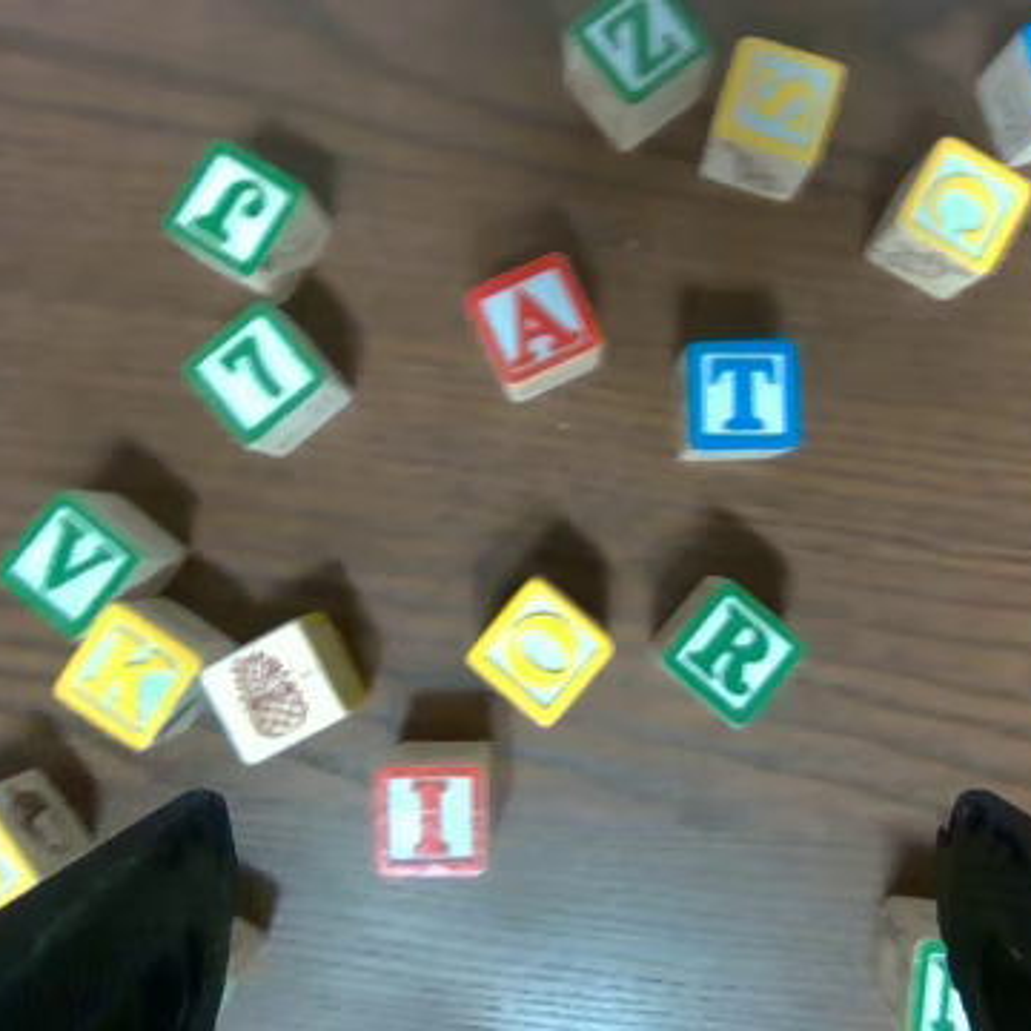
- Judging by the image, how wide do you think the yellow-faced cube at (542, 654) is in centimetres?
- 2.9 cm
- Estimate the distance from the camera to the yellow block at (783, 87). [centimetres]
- 25.6 cm
